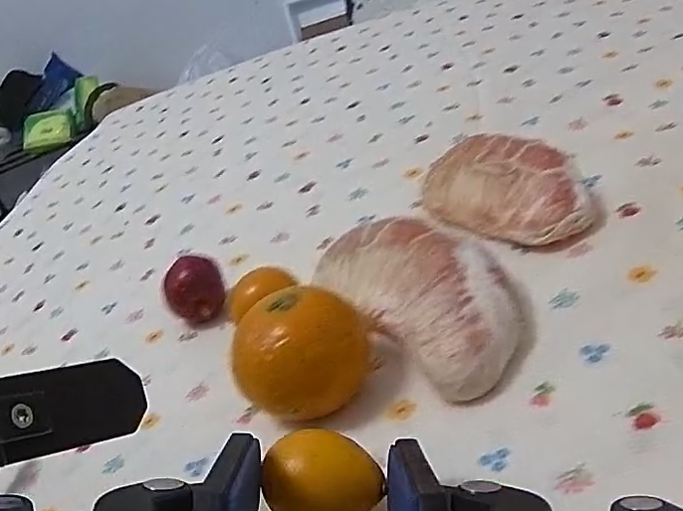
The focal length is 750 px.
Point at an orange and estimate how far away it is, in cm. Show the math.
Location: (299, 352)
Edges: (231, 352), (368, 352)
Size in pixels = 368 - 231 = 137 px
Actual size ≈ 3.8 cm
Depth = focal length × actual size / size in pixels = 750 × 3.8 / 137 = 20.8 cm
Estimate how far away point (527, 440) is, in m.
0.176
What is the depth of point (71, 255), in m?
0.383
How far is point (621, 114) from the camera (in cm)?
28.6
